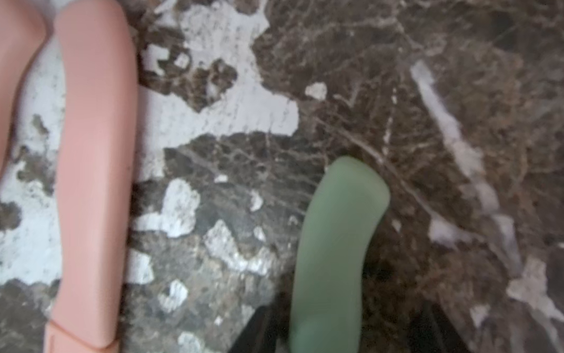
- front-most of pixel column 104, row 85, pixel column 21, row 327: pixel column 104, row 85
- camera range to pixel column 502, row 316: 9.3 cm
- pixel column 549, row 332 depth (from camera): 9.0 cm
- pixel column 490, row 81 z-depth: 8.1 cm
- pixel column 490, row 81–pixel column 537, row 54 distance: 1.3 cm
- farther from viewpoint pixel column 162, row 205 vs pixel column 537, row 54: pixel column 162, row 205
